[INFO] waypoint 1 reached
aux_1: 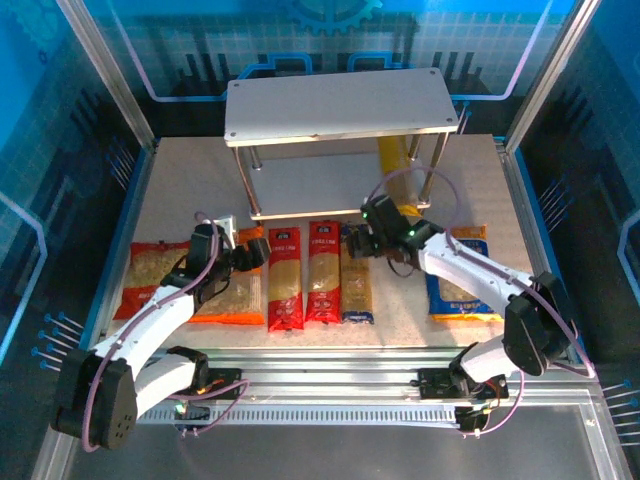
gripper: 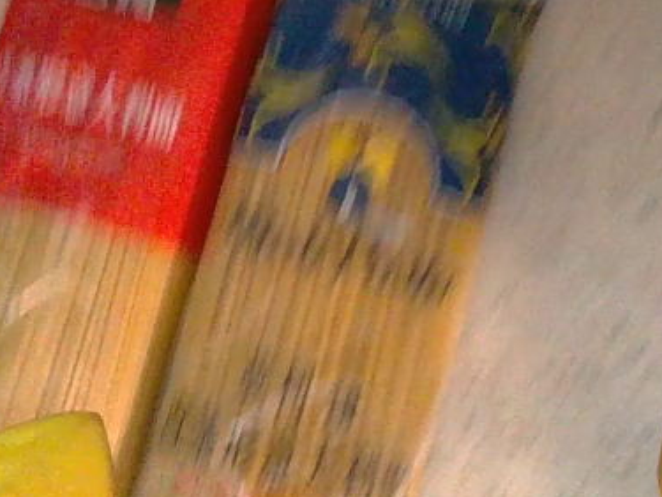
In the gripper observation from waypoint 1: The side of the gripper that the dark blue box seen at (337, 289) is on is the left.
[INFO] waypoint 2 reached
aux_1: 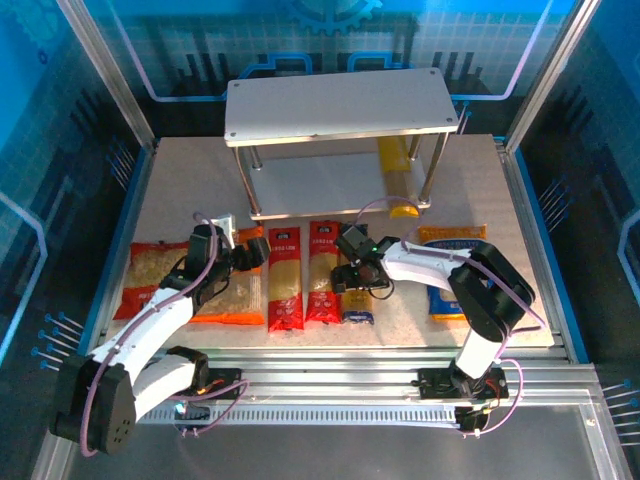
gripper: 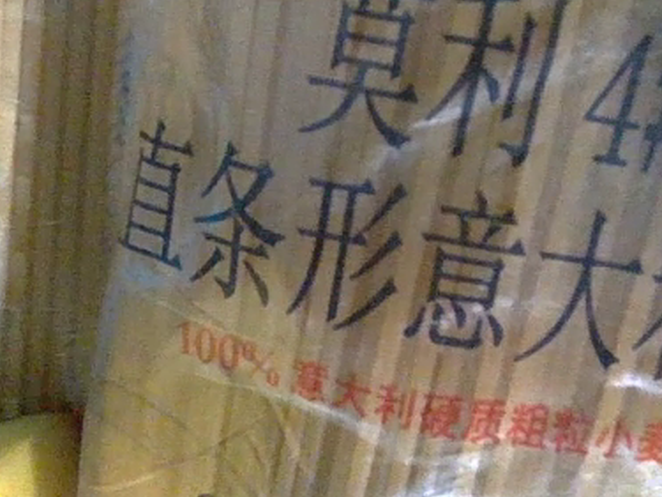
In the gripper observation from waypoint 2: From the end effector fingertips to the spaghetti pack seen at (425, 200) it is 4.7 cm.
